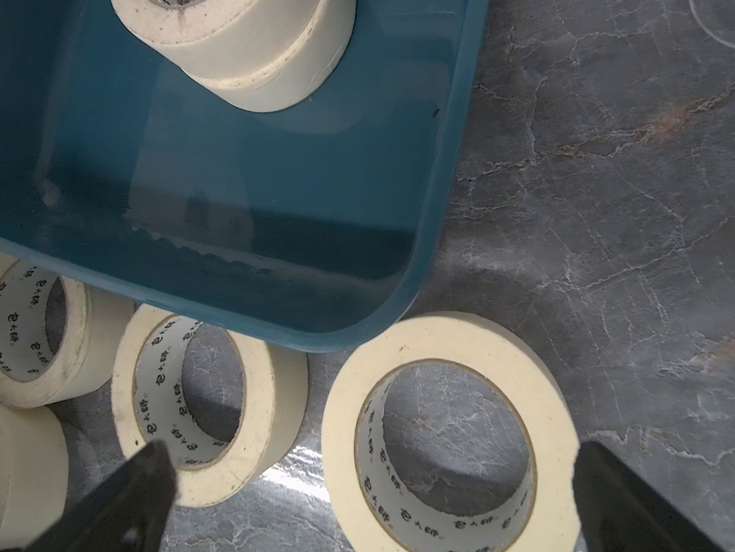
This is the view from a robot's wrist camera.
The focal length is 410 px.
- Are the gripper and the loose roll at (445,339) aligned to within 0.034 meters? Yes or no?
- no
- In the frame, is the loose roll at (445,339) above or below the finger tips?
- Above.
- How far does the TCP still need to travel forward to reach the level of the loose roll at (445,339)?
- Roughly 81 millimeters.
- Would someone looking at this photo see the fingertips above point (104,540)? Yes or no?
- Yes.
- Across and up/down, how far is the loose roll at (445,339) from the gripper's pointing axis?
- Right 33 millimeters and down 33 millimeters.
